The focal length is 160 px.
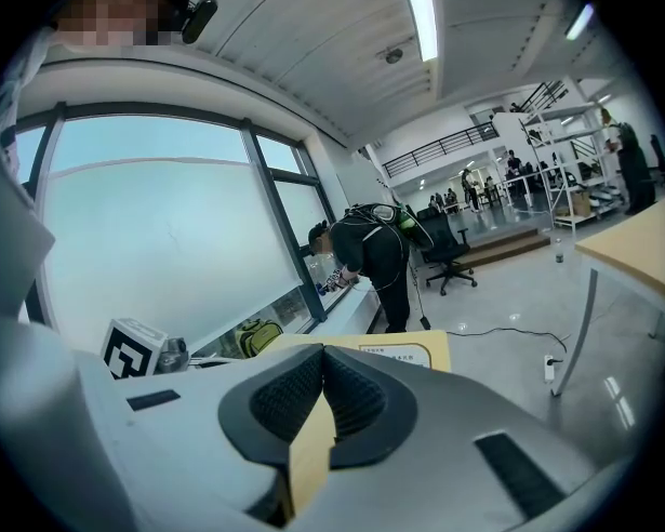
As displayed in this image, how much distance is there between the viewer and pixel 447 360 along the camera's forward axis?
267mm

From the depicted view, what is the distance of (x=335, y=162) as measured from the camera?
6.796 feet

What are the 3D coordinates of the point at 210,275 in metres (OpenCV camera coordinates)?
(-0.740, 0.055, 0.845)

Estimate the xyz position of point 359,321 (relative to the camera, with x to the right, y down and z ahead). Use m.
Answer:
(0.250, 0.509, 1.445)

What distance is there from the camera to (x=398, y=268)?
3.736 feet

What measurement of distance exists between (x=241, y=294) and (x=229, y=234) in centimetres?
43.1

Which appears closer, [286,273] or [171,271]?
[171,271]

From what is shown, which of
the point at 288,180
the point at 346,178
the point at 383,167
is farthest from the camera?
the point at 383,167

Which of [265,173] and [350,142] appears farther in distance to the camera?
[350,142]

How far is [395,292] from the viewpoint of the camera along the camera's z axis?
1200 millimetres

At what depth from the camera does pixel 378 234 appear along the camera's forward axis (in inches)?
43.09

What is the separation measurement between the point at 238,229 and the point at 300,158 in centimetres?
159.6

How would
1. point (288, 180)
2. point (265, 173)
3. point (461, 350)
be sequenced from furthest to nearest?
point (288, 180) → point (265, 173) → point (461, 350)

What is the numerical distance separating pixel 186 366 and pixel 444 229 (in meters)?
2.625

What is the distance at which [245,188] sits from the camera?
3.921 ft

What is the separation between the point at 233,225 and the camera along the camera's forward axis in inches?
41.02

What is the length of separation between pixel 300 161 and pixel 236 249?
1.693 metres

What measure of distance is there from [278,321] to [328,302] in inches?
24.99

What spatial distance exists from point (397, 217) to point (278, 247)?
993 mm

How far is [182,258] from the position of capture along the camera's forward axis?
72.1 centimetres

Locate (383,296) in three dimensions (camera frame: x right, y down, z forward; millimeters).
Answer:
(399, 241, 1246)

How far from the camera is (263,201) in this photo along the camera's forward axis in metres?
1.325

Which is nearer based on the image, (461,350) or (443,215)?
(461,350)
